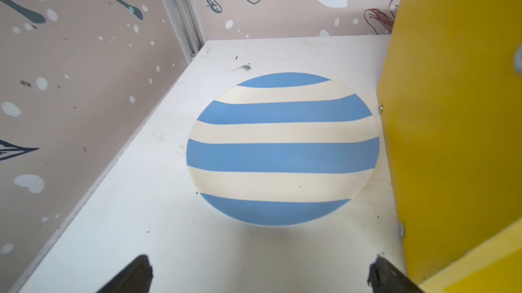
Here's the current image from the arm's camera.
> How far in front of the end effector tip, along its axis, is the striped plate near <283, 146>? Answer in cm. Round it.
15
> Which way to the striped plate near <283, 146> from the tool tip, left or right?
right
